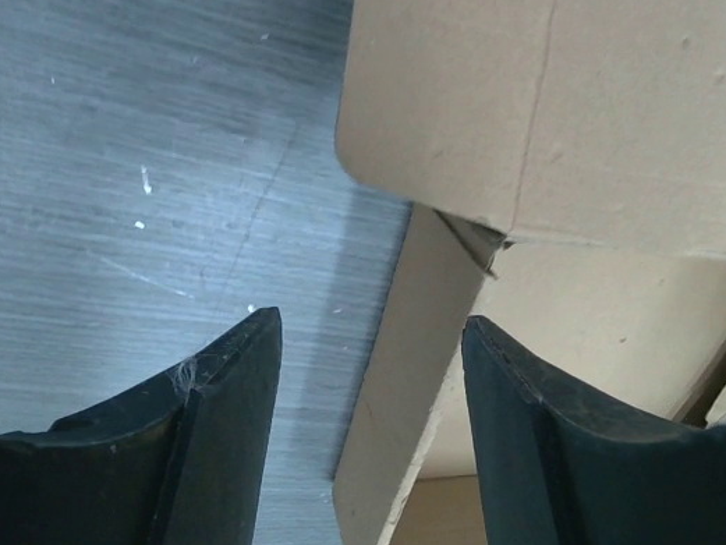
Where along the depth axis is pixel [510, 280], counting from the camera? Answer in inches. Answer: 9.8 inches
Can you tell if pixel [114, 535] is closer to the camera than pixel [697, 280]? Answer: yes
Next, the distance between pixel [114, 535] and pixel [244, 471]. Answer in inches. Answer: 2.0 inches
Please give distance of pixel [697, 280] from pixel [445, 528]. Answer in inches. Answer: 7.5 inches
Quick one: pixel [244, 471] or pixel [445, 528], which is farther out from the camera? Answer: pixel [445, 528]
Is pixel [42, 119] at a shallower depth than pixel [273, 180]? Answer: yes
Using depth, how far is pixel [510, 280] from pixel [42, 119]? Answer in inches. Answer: 7.6 inches
